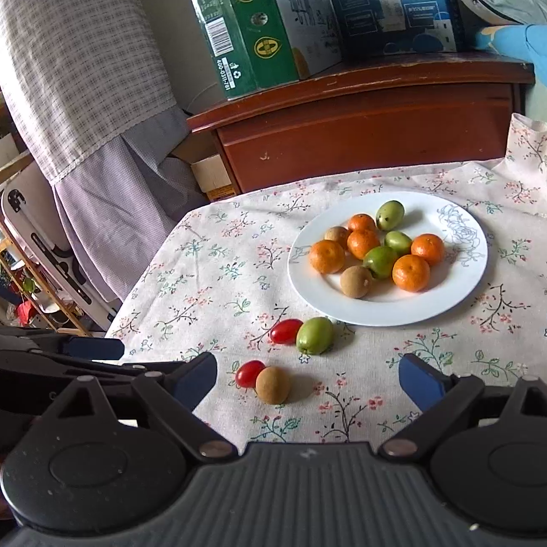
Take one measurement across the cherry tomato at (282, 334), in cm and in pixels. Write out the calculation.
Physical size ~ 2.3 cm
Edges: (279, 344), (289, 319)
Apparent size = sqrt((289 - 279)**2 + (344 - 319)**2) = 27 px
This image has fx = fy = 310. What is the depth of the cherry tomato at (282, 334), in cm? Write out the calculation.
Depth = focal length * physical size / apparent size = 310 * 2.3 / 27 = 26.4 cm
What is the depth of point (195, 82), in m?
0.695
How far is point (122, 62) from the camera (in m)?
0.443
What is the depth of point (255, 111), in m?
0.370
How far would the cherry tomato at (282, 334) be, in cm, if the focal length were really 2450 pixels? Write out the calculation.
Depth = focal length * physical size / apparent size = 2450 * 2.3 / 27 = 208.7 cm
